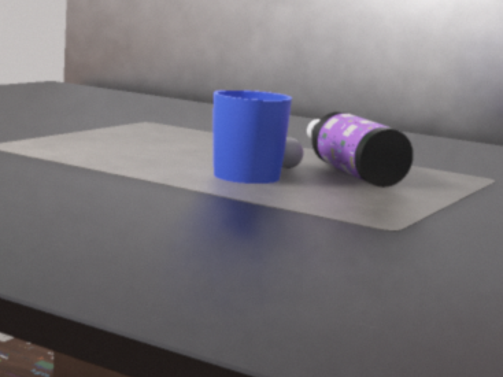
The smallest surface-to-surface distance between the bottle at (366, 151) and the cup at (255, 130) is 0.072 m.
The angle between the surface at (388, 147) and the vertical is 0°.
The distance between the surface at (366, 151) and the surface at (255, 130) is 0.134 m.
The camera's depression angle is 12°.
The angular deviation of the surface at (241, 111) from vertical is 2°.
